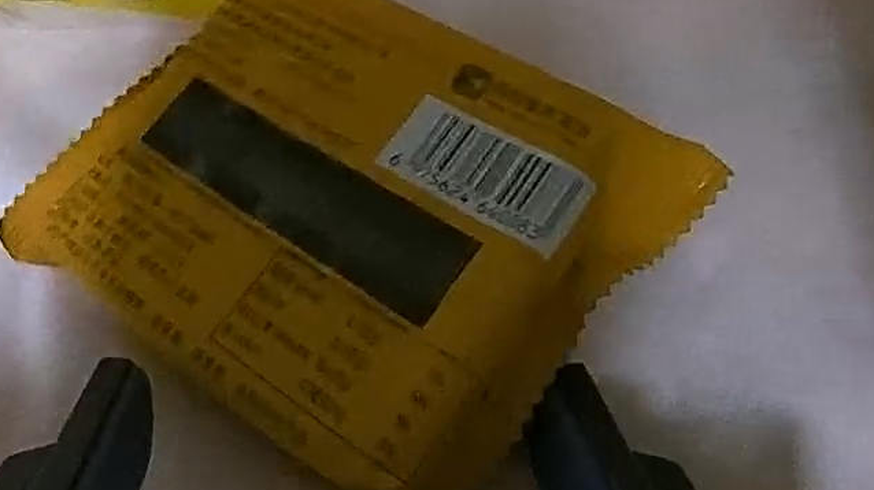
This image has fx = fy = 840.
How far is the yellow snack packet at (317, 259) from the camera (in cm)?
13.8
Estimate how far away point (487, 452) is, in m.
0.115
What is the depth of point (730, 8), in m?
0.151
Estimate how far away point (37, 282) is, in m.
0.153
